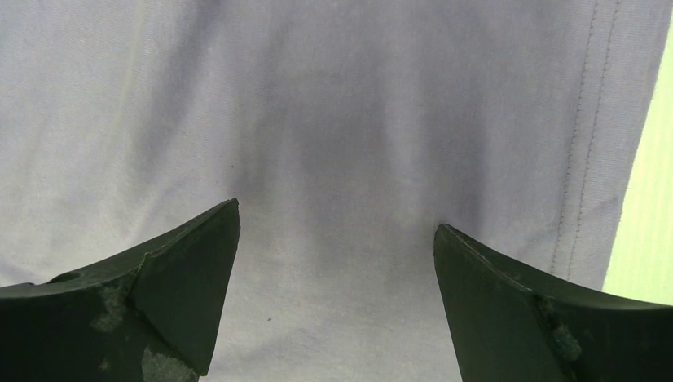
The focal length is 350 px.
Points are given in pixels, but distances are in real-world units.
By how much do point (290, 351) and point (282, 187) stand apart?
0.089 metres

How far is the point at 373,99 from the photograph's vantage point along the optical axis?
142mm

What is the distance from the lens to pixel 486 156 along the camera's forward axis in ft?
0.459

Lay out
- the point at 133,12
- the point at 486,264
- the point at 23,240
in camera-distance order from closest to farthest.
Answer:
1. the point at 486,264
2. the point at 133,12
3. the point at 23,240

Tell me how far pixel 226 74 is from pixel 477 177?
0.374 ft

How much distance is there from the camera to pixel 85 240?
0.190 meters

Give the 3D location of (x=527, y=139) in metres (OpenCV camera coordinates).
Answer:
(0.074, -0.020, 0.135)

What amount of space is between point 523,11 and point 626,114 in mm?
54

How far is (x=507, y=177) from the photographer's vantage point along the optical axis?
141 millimetres

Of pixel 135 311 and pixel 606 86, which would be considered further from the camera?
pixel 606 86

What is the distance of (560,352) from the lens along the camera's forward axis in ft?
0.209

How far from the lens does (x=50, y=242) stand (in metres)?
0.195

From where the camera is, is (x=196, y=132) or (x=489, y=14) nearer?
(x=489, y=14)

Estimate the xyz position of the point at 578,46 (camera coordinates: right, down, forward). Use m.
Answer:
(0.087, -0.052, 0.124)

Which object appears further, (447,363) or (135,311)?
(447,363)

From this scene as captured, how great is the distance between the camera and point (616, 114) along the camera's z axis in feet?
0.418

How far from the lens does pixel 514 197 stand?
0.142m

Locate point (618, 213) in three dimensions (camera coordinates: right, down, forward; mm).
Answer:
(111, 9, 136)

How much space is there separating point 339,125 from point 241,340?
126mm

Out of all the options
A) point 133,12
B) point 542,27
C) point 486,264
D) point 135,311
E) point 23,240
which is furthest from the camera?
point 23,240

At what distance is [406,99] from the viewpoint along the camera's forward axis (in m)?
0.140

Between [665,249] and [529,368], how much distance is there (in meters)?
0.109

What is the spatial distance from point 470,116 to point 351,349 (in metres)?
0.125
